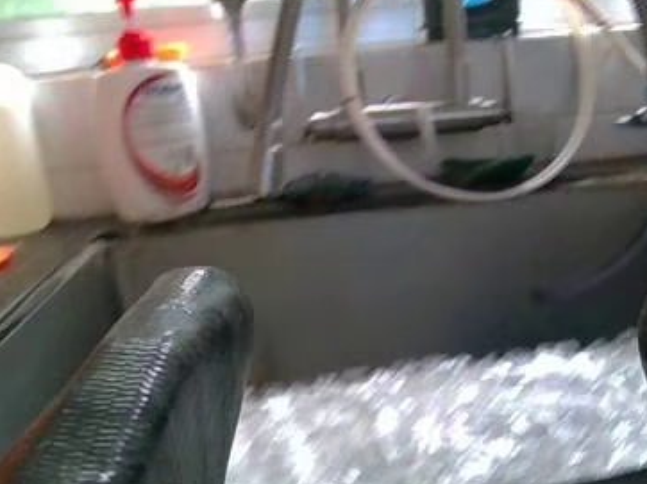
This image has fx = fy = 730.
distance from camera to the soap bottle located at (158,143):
61.7 centimetres.
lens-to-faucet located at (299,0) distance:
48.5 centimetres.
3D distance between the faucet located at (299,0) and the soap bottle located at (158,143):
19.5 centimetres.
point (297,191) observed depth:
63.7 centimetres.
